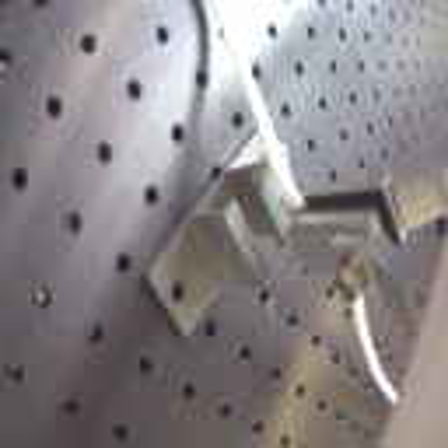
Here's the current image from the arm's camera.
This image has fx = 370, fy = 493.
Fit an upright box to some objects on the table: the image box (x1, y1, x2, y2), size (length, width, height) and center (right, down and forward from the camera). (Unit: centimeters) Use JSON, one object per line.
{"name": "gray metal bracket", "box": [147, 136, 290, 336], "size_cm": [7.4, 2.9, 2.9], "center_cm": [0.4, 0.3, 15.9]}

